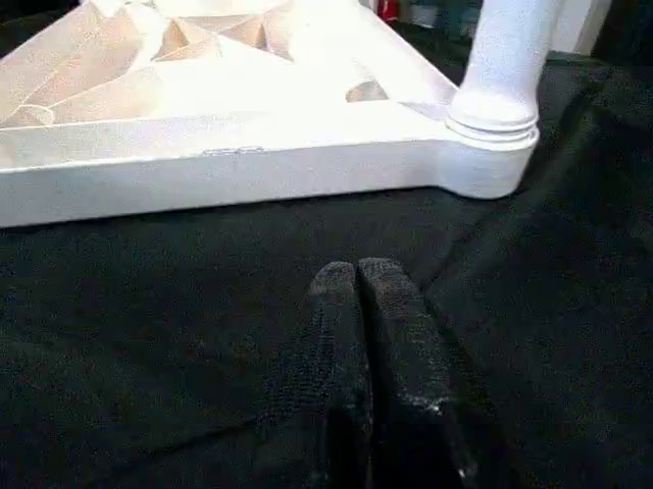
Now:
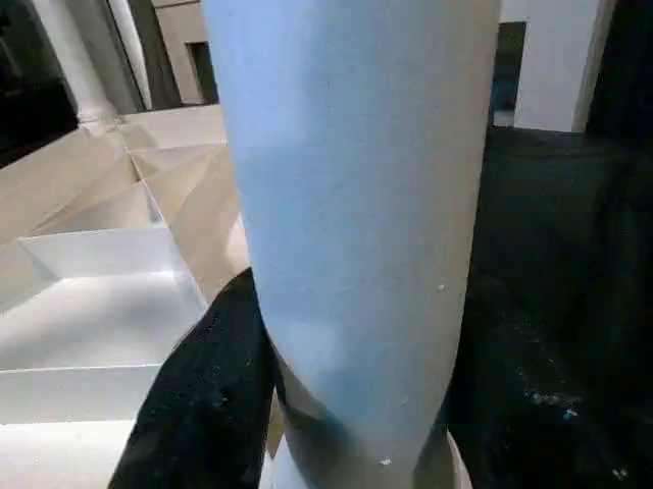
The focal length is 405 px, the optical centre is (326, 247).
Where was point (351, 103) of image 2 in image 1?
out of view
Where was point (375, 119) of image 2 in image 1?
out of view
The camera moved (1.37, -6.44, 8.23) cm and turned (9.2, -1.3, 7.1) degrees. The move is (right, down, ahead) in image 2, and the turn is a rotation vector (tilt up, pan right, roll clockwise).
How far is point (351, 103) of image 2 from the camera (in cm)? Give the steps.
Match in image 1: out of view, so can't triangulate
Depth ≈ 5.2 cm
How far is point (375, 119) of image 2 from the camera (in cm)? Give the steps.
Match in image 1: out of view, so can't triangulate
Depth ≈ 5.3 cm
